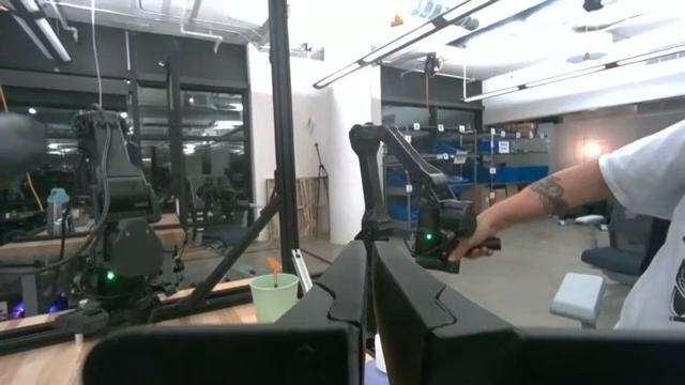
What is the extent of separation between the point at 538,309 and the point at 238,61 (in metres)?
4.230

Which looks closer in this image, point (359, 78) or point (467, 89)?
point (359, 78)

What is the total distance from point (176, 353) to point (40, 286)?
2.266 m

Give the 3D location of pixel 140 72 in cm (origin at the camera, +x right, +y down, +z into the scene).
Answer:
(-237.5, -144.2, 399.6)

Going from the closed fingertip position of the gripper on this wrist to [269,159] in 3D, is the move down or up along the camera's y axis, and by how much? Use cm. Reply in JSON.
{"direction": "up", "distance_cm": 47.7}

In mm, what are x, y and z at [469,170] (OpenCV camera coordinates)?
(1956, -402, 5454)

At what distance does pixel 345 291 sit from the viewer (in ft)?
0.234

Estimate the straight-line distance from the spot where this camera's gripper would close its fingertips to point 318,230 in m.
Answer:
5.056

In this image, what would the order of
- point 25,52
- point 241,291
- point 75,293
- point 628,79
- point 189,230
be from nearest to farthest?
point 75,293
point 241,291
point 189,230
point 25,52
point 628,79

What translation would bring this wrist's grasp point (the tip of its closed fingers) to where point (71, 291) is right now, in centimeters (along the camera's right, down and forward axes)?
(-42.9, 12.7, 41.5)

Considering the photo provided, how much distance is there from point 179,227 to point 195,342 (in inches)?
82.70

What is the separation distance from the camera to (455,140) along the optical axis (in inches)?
212.39

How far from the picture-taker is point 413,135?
5267 mm

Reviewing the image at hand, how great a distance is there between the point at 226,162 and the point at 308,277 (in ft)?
12.864

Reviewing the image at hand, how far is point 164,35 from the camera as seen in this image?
406.2cm

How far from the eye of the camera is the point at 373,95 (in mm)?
4289

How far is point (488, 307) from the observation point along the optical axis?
104.64 inches

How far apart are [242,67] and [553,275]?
424.9cm

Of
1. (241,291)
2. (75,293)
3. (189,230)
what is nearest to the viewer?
(75,293)

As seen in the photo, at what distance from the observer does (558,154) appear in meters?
5.253

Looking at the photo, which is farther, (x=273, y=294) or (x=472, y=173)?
(x=472, y=173)

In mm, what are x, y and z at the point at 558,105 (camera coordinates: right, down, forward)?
(3135, -1336, 5059)

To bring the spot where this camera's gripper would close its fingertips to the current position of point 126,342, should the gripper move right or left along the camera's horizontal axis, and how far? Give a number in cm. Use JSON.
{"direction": "left", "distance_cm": 3.2}

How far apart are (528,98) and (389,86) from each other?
7.009ft

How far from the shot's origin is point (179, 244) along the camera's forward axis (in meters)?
1.869

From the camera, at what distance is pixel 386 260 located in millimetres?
88

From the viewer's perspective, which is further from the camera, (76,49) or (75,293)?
(76,49)
